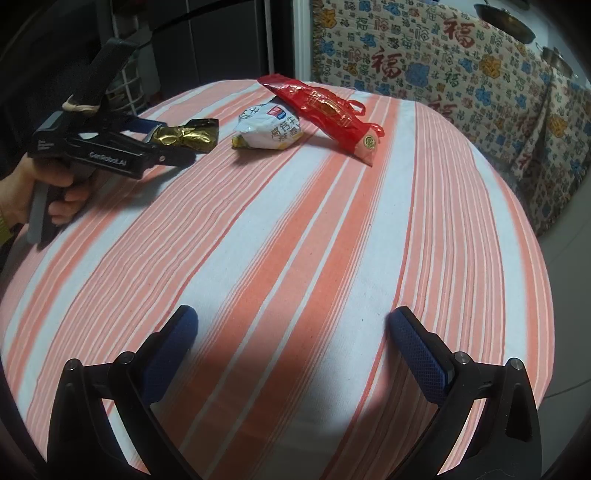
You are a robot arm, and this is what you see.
(1) Say how far point (x=458, y=98) is from point (x=265, y=57). Use centimeters. Format: JSON
Solution: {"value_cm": 80}
(2) Can you tell me whether point (x=370, y=370) or point (x=458, y=98) is closer to the camera? Format: JSON
Solution: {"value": "point (x=370, y=370)"}
(3) Work out how far point (x=155, y=85) is from the camera's viewpoint. Use centimeters. Format: JSON
Solution: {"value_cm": 129}
(4) From where this photo was taken, how far away is point (x=416, y=311) (centimeters)? Format: JSON
Solution: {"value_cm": 11}
